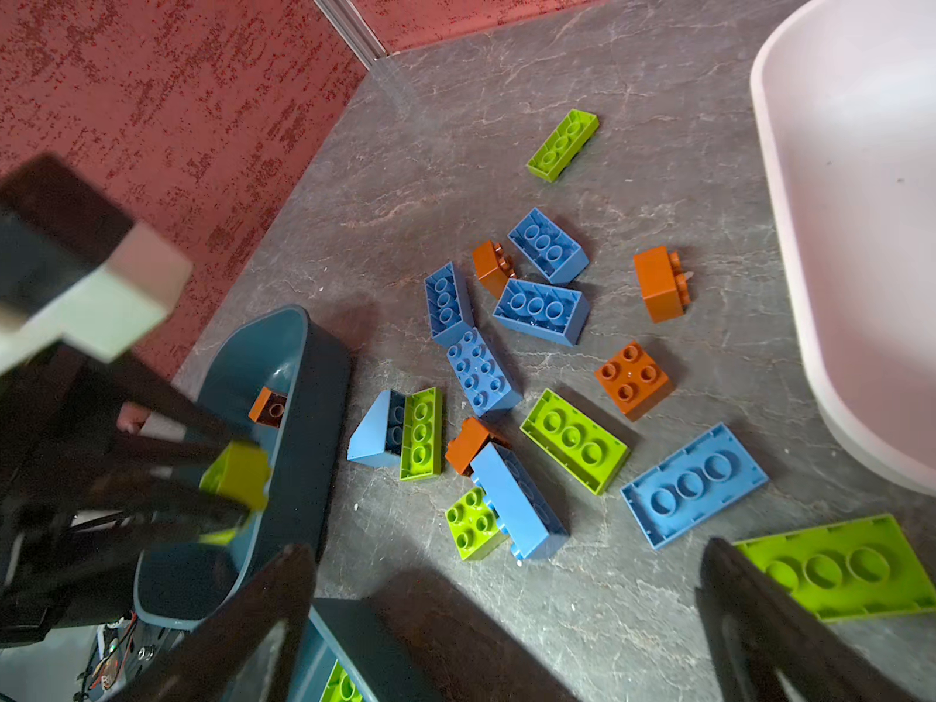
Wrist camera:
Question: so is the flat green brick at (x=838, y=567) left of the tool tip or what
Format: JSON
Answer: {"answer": false}

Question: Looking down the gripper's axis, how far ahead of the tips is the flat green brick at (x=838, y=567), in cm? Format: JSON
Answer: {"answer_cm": 4.3}

